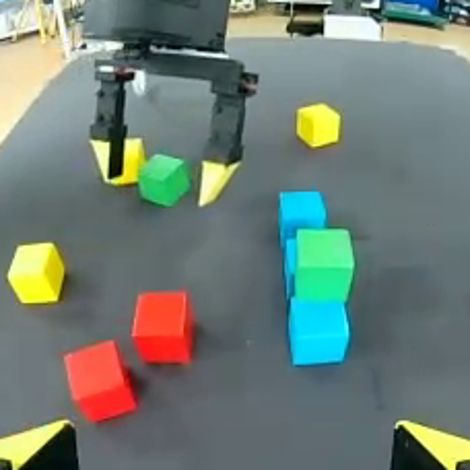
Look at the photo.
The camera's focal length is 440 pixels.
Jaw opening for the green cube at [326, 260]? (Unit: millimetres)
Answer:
Around 31 mm across.
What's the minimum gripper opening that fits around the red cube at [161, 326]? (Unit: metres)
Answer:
roughly 0.03 m
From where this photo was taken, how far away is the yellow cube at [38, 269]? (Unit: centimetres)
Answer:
Maybe 27 cm.
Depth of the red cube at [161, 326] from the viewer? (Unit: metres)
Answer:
About 0.24 m.
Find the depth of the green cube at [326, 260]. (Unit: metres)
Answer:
It's roughly 0.23 m from the lens.
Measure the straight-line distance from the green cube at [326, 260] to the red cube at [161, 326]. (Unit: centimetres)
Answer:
My estimate is 10 cm.
